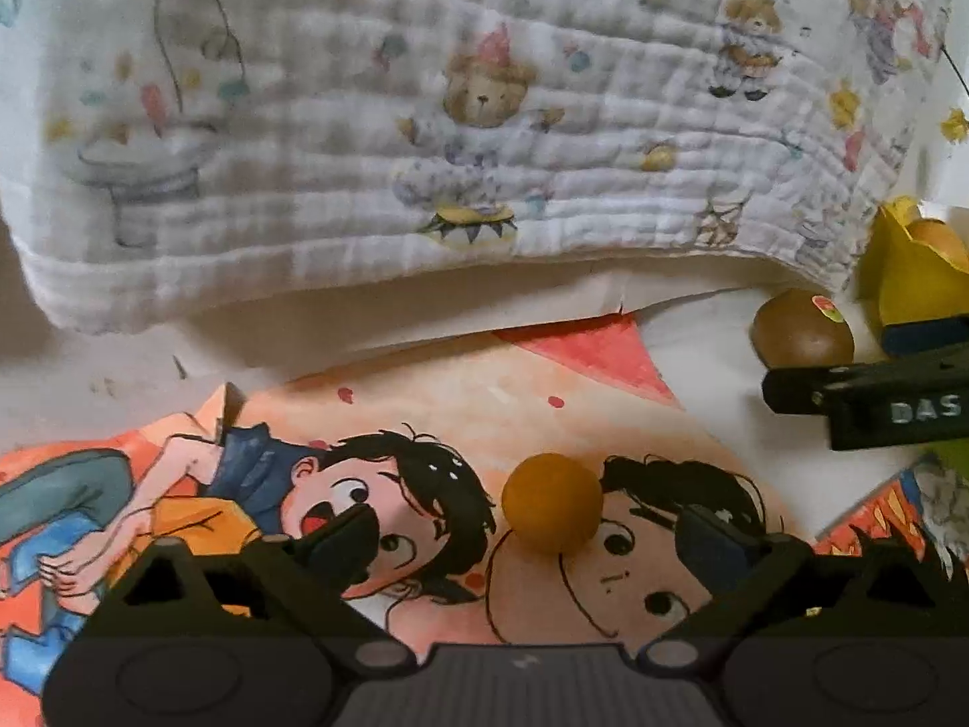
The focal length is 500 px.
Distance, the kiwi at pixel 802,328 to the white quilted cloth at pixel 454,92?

The real-world distance between the kiwi at pixel 802,328 and the white quilted cloth at pixel 454,92 is approximately 21.2 centimetres.

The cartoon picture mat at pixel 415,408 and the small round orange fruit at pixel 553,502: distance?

The small round orange fruit at pixel 553,502 lies at a distance from the cartoon picture mat at pixel 415,408 of about 8.3 centimetres.

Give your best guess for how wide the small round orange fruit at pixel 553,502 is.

The span of the small round orange fruit at pixel 553,502 from edge to edge is 3.5 centimetres.

